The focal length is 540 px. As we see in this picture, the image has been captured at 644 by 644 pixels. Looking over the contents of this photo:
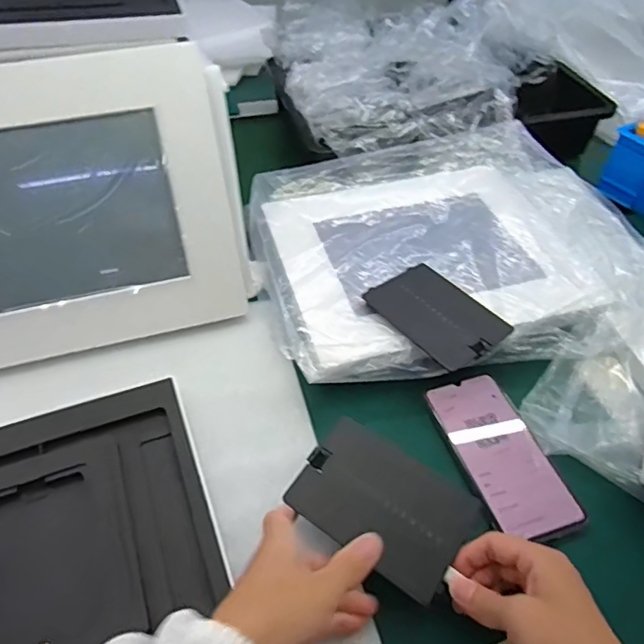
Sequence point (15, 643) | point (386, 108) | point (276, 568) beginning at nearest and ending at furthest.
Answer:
point (276, 568)
point (15, 643)
point (386, 108)

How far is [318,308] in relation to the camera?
50.6cm

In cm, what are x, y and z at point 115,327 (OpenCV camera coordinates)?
(-19.9, 0.5, 50.8)

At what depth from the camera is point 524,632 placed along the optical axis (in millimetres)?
310

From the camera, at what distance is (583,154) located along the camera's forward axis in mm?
801

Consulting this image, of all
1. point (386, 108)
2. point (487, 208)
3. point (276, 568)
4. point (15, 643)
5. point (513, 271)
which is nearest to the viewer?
point (276, 568)

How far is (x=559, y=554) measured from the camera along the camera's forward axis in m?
0.344

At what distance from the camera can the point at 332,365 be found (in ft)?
1.506

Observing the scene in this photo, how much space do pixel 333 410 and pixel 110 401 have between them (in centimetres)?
19.1

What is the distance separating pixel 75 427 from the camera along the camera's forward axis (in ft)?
1.418

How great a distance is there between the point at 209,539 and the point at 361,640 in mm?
122

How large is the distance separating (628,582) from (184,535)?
0.357 m

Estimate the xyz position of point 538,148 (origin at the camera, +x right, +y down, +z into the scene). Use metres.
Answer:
(0.263, -0.211, 0.663)

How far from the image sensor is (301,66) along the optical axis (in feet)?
2.447

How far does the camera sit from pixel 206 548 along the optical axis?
1.236 ft

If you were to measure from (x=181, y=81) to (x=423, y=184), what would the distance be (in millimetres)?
305

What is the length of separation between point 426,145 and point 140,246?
0.375 metres

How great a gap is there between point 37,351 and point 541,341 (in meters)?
0.469

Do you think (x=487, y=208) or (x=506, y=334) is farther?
(x=487, y=208)

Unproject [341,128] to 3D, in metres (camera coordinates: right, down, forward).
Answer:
(0.025, -0.249, 0.690)

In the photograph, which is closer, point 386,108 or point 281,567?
point 281,567

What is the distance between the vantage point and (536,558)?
34.1 centimetres

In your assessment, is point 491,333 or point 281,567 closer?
point 281,567
